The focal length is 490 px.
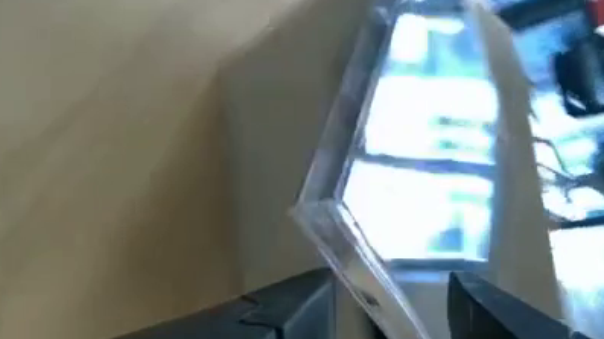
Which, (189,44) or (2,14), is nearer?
(2,14)

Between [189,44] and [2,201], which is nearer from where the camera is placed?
[2,201]

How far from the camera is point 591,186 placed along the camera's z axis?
8.622 ft

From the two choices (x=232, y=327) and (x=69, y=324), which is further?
(x=69, y=324)

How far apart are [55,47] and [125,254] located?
0.061 metres

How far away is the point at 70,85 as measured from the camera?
0.486 ft

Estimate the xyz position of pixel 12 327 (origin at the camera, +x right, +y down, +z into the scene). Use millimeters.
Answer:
(-69, 38, 122)

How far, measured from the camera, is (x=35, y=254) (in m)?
0.130

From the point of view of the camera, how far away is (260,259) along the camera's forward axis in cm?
17.3

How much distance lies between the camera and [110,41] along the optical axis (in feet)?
0.529

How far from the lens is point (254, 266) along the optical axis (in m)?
0.175

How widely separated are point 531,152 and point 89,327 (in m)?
0.206

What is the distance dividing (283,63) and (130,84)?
0.049 m

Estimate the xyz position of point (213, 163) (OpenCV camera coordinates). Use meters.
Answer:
(-0.031, -0.002, 0.181)

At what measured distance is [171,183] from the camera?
0.544ft

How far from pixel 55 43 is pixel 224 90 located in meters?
0.060

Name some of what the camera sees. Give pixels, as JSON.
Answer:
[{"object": "clear-edged dark jewel case", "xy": [365, 128]}]

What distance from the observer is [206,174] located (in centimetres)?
17.7
